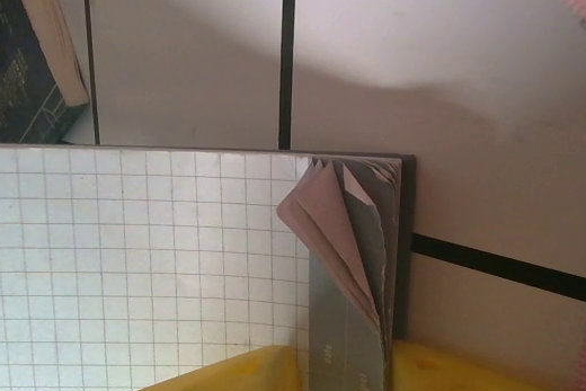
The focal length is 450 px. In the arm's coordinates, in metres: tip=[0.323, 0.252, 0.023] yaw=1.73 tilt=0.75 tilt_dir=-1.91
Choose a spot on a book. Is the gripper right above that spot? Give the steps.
Book: pixel (26, 95)
Spot straight below the gripper: (335, 366)
Error right in the picture ≈ -0.155 m
Error up in the picture ≈ 0.069 m
Picture right, in the arm's axes = (cos(yaw), sin(yaw)) = (cos(1.73), sin(1.73)) = (-0.159, 0.987)
Picture up, in the arm's axes = (-sin(yaw), cos(yaw)) = (-0.987, -0.159)
Move = error right × picture right + error up × picture up = -0.155 × (-0.159, 0.987) + 0.069 × (-0.987, -0.159) = (-0.043, -0.164) m
Target = tip + move = (0.323, 0.252) + (-0.043, -0.164) = (0.280, 0.088) m
Length of the move = √((-0.043)² + (-0.164)²) = 0.170 m
Lined up (within 0.02 m)? 0.170 ≥ 0.02, so no
